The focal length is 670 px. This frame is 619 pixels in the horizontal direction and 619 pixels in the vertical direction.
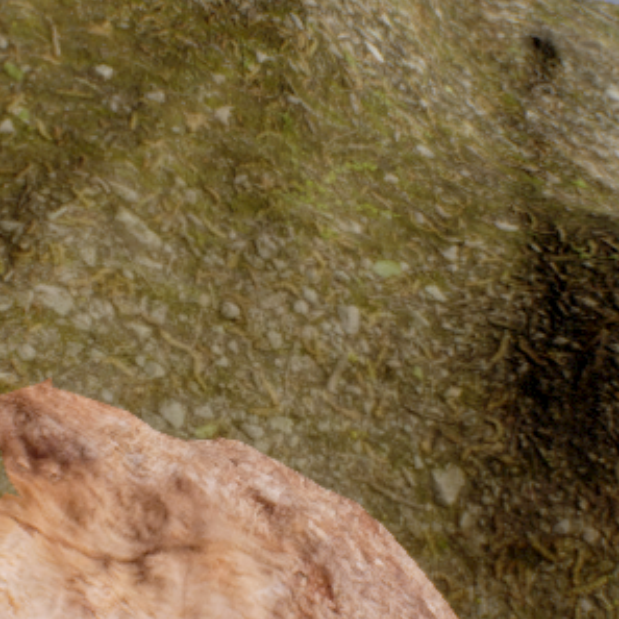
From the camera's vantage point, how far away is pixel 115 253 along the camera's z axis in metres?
24.6

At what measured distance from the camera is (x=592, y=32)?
223 feet

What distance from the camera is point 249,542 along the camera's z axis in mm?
18909

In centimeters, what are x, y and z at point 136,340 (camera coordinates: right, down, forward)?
(-608, 112, 2275)

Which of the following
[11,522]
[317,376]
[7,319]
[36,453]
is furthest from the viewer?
[317,376]

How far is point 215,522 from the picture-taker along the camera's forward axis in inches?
750

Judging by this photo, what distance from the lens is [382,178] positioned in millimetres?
34694

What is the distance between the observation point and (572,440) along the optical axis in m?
25.6

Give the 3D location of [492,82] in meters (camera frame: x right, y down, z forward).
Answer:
(13.18, -16.48, 51.57)

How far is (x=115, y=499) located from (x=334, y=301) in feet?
41.5

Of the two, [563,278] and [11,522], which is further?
[563,278]

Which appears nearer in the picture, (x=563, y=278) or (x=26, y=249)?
(x=26, y=249)

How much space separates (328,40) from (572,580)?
101 feet

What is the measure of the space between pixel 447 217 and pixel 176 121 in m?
14.1

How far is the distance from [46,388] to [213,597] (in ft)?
26.8

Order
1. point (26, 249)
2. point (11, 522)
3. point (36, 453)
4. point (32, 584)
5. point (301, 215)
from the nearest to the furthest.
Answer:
point (32, 584)
point (11, 522)
point (36, 453)
point (26, 249)
point (301, 215)

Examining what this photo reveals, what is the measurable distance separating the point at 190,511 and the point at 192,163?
16.1 meters

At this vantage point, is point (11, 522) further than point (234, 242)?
No

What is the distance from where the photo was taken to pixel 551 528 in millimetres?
23673

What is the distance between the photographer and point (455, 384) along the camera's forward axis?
89.1 ft

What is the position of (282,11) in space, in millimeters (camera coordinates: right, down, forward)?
(-1717, -16660, 38858)

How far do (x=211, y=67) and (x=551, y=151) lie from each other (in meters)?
23.2

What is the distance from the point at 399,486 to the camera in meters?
23.7
